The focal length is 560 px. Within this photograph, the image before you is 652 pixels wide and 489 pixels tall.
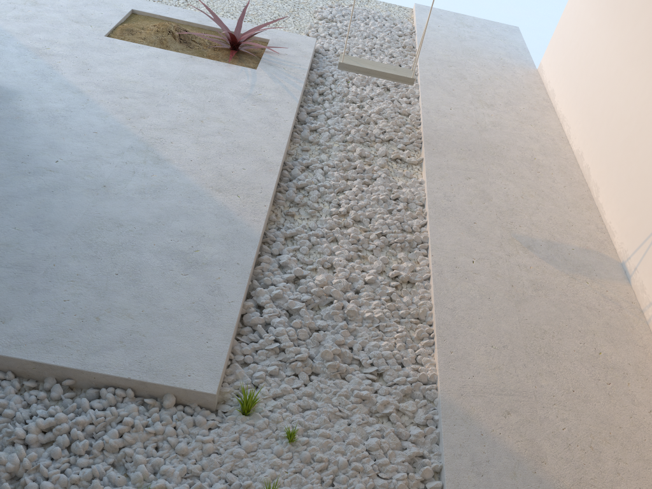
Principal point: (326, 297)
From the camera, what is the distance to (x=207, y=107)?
130 inches

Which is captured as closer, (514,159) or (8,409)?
(8,409)

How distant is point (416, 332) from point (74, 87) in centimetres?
239

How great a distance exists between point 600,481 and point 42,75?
3465mm

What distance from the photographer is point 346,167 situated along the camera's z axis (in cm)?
329

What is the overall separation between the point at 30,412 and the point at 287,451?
87 centimetres

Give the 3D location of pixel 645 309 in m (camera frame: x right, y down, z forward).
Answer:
(1.57, 0.06, 2.76)

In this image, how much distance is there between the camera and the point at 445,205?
313cm

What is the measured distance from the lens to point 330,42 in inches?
177

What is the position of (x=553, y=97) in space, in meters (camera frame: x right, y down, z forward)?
(1.79, -1.58, 4.42)

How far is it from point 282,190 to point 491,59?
2.90 meters

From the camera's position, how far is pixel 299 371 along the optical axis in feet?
7.11

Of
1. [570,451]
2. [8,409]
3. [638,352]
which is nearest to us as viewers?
[8,409]

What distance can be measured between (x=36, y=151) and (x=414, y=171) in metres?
2.07

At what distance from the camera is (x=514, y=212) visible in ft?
10.5

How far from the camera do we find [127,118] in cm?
306

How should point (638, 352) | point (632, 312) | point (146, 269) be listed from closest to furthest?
point (146, 269), point (638, 352), point (632, 312)

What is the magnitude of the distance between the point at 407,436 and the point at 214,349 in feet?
2.55

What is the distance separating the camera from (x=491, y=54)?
496 cm

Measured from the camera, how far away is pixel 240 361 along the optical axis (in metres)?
2.18

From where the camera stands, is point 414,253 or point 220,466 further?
point 414,253

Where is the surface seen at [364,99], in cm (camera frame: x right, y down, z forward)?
(27, -140, 397)

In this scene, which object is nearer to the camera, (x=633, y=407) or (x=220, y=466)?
(x=220, y=466)
